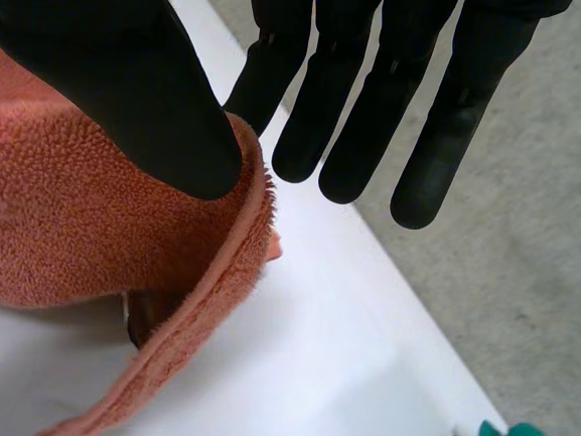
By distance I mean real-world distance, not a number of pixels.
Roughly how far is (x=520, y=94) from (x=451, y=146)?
1.613 feet

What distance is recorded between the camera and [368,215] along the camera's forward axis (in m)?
0.63

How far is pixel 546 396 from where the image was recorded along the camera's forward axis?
0.53 metres

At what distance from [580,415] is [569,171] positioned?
1.047 feet

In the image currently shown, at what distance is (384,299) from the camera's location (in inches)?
20.08

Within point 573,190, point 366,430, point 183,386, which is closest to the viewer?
point 183,386

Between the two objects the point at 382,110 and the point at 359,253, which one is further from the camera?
the point at 359,253

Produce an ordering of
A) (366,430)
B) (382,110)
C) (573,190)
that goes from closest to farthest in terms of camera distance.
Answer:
(382,110) → (366,430) → (573,190)

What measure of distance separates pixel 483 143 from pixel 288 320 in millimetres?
383

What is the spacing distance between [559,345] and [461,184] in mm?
247

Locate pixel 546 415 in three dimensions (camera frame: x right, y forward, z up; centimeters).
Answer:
(34.8, 53.6, -26.8)

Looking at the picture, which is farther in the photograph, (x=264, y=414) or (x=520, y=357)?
(x=520, y=357)

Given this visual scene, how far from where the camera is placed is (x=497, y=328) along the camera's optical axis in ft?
1.82

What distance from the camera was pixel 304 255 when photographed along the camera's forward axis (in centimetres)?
43.9

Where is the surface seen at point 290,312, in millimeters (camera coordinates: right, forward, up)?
(0, 357, -85)

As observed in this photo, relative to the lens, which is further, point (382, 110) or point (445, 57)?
point (445, 57)

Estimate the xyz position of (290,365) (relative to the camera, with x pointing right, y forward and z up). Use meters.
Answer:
(0.000, 0.315, -0.116)

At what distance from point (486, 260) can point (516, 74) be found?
25.3 centimetres

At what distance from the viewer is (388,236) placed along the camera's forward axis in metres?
0.62

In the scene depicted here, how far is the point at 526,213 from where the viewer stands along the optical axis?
52.5cm

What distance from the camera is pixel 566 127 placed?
49.5cm

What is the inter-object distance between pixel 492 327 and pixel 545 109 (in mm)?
303

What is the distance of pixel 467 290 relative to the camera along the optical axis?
0.57m
